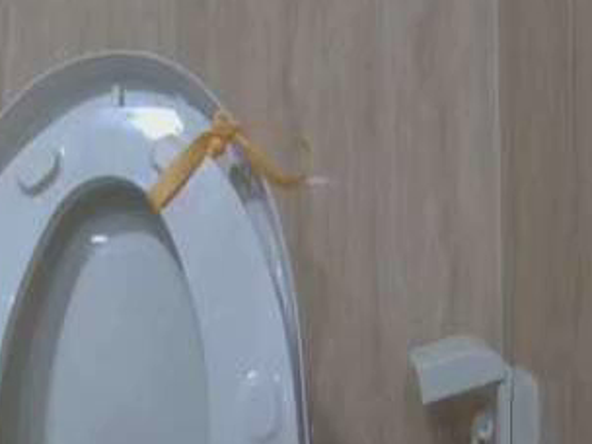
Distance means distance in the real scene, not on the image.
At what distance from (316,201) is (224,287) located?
34.6cm

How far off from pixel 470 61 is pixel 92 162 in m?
0.548

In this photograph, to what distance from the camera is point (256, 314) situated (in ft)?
1.957

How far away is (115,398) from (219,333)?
12.6cm

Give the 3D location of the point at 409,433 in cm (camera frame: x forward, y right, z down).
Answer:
(92.0, 17.0, 23.6)

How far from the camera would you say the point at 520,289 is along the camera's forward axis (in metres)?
0.840

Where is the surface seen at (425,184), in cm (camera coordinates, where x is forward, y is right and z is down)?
(92.6, 19.0, -4.2)

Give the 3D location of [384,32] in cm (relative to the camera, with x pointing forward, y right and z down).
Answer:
(92.0, 12.7, -20.1)

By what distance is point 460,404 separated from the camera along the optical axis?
3.012ft

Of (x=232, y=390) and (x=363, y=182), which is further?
(x=363, y=182)

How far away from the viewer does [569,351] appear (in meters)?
0.681

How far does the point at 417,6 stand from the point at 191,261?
488mm

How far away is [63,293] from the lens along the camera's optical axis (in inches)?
24.90

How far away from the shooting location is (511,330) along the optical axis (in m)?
0.878

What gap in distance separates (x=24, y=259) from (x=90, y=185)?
3.10 inches

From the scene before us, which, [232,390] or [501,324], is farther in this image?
[501,324]

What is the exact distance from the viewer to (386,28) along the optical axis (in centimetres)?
92.0

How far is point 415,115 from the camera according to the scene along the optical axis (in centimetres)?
92.4

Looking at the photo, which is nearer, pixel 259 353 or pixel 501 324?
pixel 259 353

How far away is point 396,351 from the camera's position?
3.042 ft

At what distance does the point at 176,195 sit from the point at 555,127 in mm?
429
